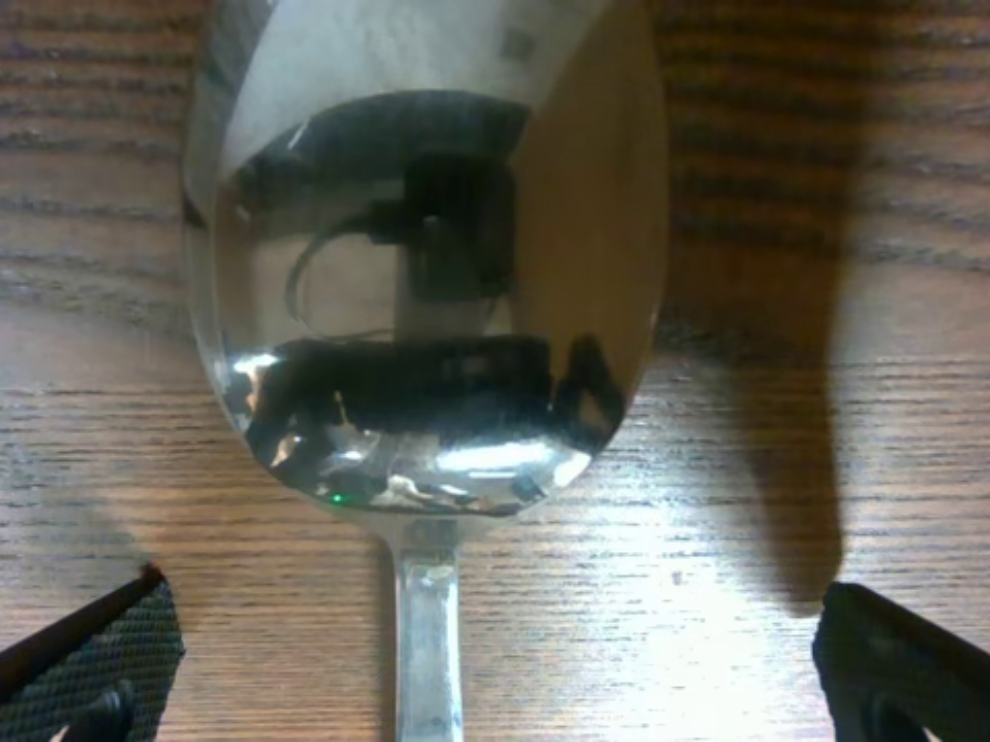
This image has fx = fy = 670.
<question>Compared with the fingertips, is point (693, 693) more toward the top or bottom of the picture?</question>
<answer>bottom</answer>
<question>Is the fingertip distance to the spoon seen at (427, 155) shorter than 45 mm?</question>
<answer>no</answer>
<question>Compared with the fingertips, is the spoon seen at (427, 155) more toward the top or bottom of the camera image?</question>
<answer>top</answer>
